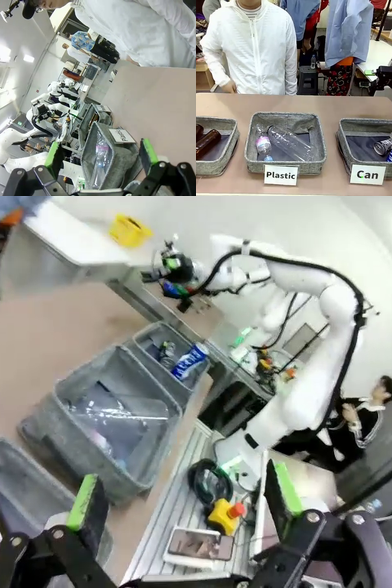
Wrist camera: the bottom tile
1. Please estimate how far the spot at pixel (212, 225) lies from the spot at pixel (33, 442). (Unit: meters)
The 3D distance between the spot at pixel (212, 225) and the spot at pixel (33, 442) comes to 3.243 meters.
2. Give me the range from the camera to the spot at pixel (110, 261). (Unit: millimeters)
Looking through the camera, the spot at pixel (110, 261) is about 1366 millimeters away.
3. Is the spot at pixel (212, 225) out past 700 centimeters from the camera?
no
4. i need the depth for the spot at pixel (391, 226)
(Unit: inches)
The spot at pixel (391, 226) lies at roughly 80.5 inches from the camera.
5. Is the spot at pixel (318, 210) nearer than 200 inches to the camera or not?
yes
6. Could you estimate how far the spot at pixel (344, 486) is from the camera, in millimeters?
The camera is separated from the spot at pixel (344, 486) by 2995 millimeters.
